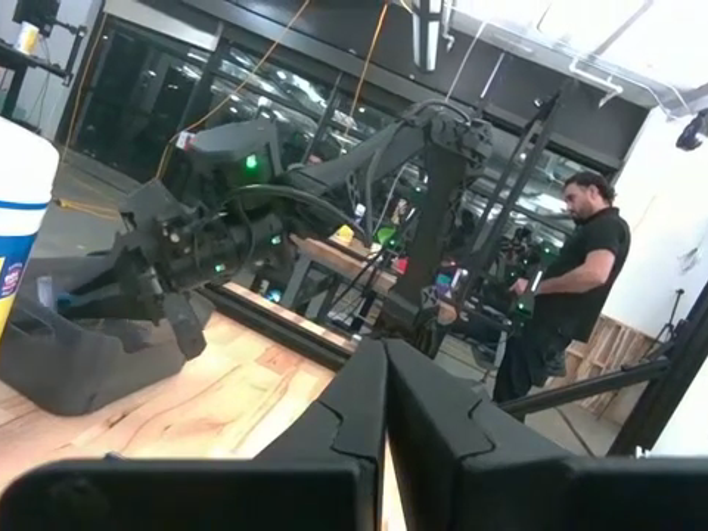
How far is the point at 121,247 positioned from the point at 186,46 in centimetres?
460.0

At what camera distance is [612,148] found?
389.4cm

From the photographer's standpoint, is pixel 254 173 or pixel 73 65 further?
pixel 73 65

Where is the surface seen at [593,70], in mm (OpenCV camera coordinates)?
(1918, -1566, 3849)

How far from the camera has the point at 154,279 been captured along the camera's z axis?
405 millimetres

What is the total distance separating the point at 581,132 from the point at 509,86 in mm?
696

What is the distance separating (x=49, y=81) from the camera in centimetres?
365.6

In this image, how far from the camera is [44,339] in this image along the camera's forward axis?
0.355m

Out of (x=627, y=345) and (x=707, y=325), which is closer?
(x=707, y=325)

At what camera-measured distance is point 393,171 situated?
1.840 ft

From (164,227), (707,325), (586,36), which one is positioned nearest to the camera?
(164,227)

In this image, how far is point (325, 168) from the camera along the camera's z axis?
0.510 metres

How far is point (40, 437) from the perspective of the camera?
0.341 m

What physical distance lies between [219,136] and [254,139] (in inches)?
1.35

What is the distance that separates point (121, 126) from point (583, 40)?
400.9 cm

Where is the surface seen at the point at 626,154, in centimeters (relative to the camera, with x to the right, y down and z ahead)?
(219.0, -89.7, 387.3)

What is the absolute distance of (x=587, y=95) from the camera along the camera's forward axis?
3.928 metres

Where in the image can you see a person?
(577,280)
